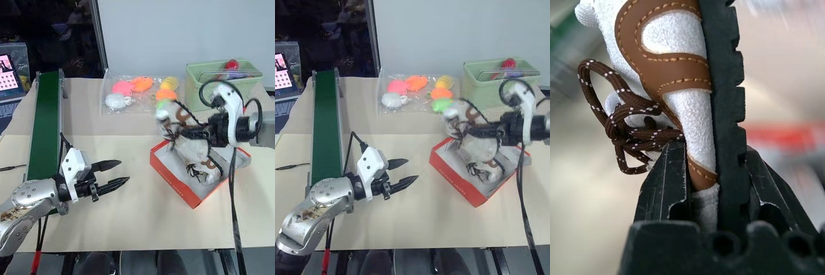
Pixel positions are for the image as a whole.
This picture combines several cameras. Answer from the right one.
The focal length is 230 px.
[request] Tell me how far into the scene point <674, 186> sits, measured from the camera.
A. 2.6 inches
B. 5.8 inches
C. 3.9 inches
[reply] A.
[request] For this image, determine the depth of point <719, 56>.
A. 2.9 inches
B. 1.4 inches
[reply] A.
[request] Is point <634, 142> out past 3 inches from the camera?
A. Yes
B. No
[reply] A.
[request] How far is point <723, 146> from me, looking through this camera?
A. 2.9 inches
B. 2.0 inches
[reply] A.
